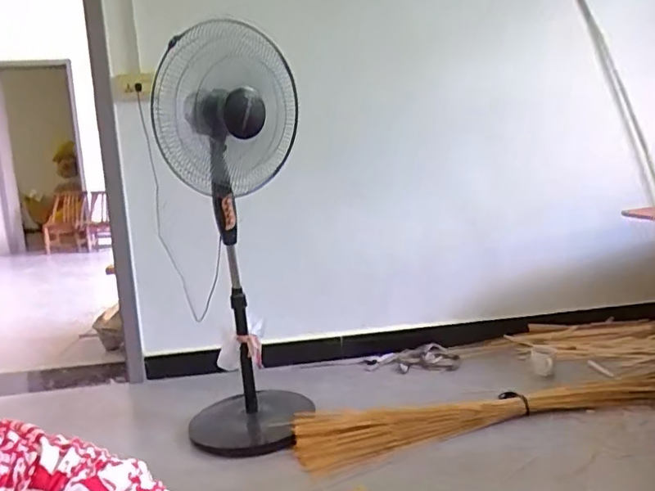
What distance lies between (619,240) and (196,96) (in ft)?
4.761

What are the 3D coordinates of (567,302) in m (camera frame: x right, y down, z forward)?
(0.951, 0.225, 2.152)

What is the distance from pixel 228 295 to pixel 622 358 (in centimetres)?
143.6

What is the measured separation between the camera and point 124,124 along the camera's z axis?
204.9 cm

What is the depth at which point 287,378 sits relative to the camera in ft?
6.714

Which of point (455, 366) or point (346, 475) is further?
point (455, 366)

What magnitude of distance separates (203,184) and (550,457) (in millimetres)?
1128

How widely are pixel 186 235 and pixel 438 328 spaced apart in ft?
3.631

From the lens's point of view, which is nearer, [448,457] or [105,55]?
[448,457]

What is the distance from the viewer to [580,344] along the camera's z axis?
83.21 inches

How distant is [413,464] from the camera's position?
1.341m

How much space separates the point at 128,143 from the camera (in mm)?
2029

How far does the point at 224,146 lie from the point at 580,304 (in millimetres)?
1553

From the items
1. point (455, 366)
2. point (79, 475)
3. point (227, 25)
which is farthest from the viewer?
point (455, 366)

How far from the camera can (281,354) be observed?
2.160m

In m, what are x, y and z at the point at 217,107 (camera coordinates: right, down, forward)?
(-0.291, -0.364, 1.436)

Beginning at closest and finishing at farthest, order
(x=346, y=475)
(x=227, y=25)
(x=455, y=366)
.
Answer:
(x=346, y=475) < (x=227, y=25) < (x=455, y=366)

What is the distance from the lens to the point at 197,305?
1.838m

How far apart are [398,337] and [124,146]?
50.25 inches

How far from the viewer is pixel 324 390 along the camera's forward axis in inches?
79.02

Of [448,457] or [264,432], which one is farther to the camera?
[264,432]

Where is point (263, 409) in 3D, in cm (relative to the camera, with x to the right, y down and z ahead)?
(-20.3, 51.9, 172.0)

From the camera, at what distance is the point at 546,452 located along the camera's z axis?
1.397 metres
